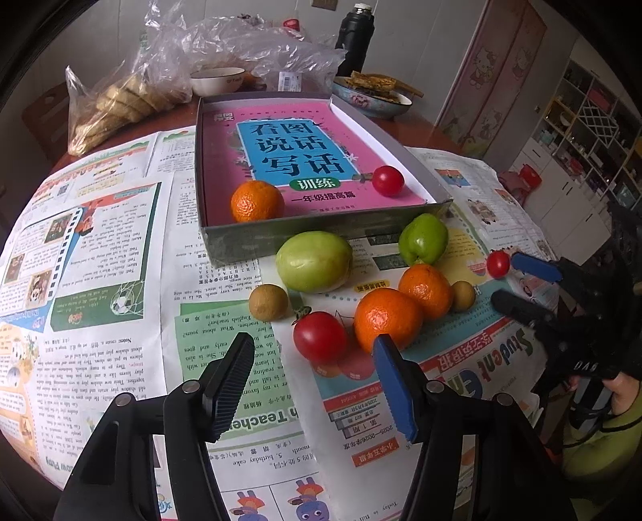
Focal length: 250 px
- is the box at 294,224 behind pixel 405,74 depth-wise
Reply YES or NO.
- NO
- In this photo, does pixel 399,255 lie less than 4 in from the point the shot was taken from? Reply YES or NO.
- NO
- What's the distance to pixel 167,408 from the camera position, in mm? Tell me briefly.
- The camera is separated from pixel 167,408 by 58 mm.
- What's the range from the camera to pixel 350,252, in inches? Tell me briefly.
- Seen from the camera, pixel 350,252 lies at a depth of 6.2 in.
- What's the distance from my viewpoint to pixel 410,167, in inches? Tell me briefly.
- Pixel 410,167 appears at a camera distance of 10.0 in.
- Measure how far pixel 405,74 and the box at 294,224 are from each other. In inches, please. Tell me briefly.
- The vector from pixel 405,74 to the box at 294,224 has a length of 61.3 in.
